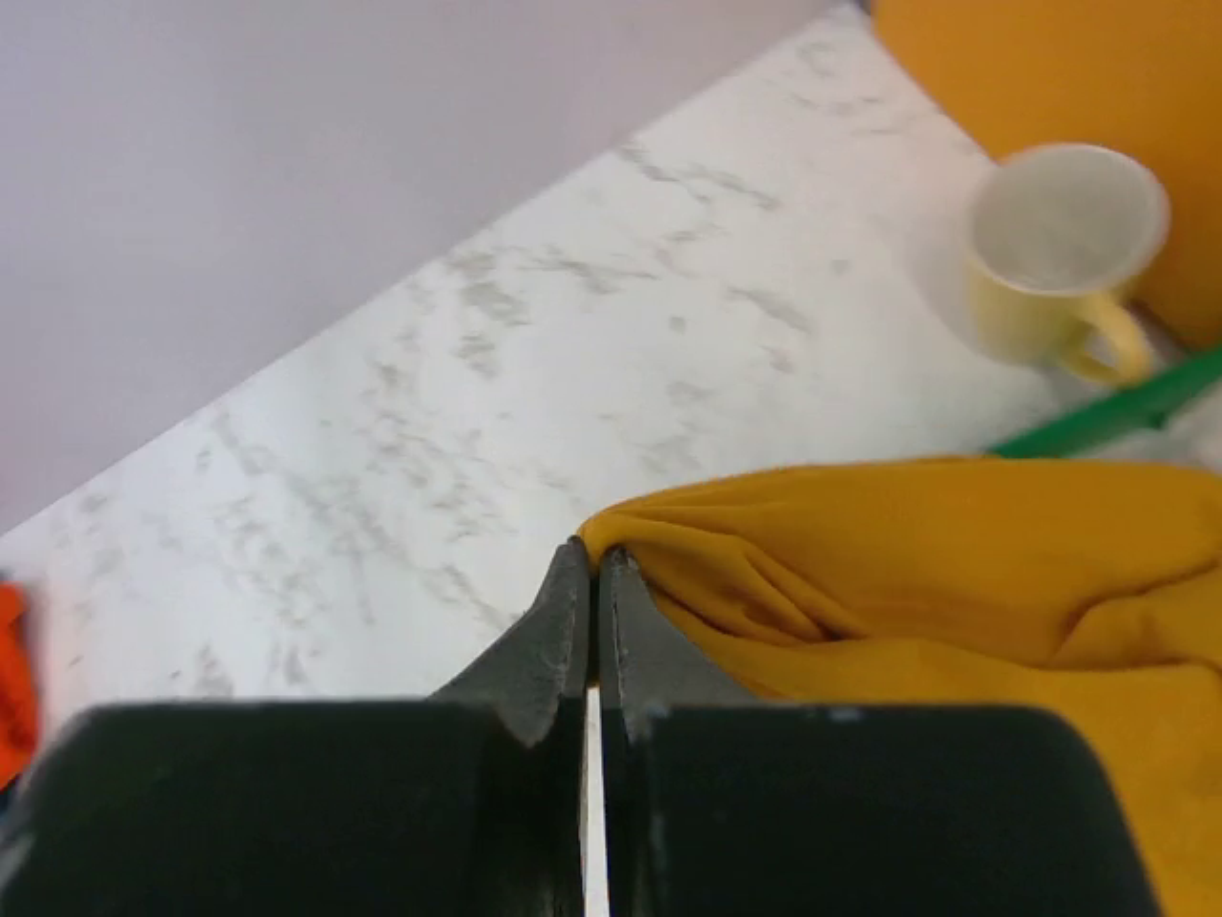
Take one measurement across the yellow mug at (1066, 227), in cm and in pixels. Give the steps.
Physical size ≈ 10.5 cm
Edge pixels: (1052, 359), (1076, 144)
Size in pixels = √((1076 − 1052)² + (359 − 144)²) = 216 px
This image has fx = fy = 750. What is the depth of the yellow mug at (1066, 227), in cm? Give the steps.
Distance from the camera = focal length × physical size / size in pixels = 750 × 10.5 / 216 = 36.5 cm
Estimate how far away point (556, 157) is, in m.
0.581
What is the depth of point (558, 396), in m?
0.535
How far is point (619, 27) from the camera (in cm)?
50.7
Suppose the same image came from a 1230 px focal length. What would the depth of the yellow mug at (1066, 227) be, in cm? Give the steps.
Distance from the camera = focal length × physical size / size in pixels = 1230 × 10.5 / 216 = 59.8 cm
